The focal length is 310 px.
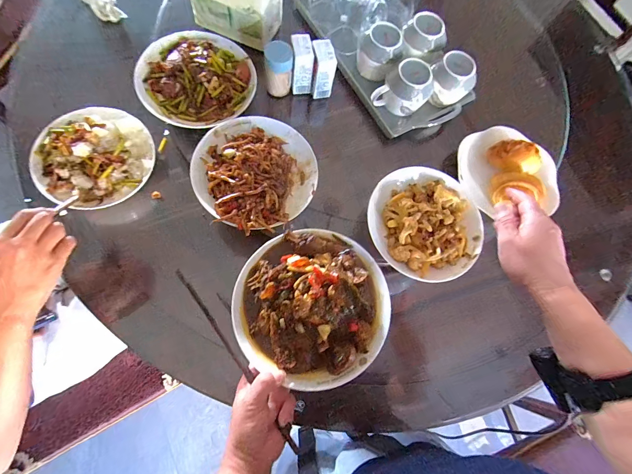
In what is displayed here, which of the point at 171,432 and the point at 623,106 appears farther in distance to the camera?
the point at 171,432

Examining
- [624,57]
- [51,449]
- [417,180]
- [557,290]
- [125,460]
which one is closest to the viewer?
[557,290]

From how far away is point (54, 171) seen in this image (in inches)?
20.69

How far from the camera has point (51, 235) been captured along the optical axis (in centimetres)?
42.3

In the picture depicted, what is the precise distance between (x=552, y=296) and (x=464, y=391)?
38.8cm

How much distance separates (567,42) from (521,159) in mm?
710

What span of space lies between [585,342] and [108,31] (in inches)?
39.47

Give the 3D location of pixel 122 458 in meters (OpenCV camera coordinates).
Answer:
(-0.670, 0.766, 1.065)

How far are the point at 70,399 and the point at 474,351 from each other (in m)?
0.90

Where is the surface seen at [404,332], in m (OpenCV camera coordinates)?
(0.224, 0.243, 0.784)

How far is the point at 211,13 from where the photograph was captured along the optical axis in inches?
22.40

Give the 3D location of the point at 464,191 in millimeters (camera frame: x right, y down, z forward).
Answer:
(265, -82, 551)

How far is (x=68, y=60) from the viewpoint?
68.3 cm

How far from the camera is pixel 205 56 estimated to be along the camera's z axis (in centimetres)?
52.8

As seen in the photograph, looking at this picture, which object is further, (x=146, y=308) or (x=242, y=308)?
(x=146, y=308)

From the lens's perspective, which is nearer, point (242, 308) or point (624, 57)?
point (242, 308)

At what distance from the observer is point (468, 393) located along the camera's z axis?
2.049 ft

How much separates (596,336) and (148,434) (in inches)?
51.23

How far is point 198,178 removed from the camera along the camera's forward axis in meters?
0.49

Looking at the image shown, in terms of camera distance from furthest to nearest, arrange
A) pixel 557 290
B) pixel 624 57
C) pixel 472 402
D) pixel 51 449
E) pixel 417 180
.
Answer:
pixel 624 57 > pixel 51 449 > pixel 472 402 > pixel 417 180 > pixel 557 290

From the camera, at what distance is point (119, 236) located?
606mm

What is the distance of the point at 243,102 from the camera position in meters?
0.55

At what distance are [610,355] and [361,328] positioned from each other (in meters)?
0.25
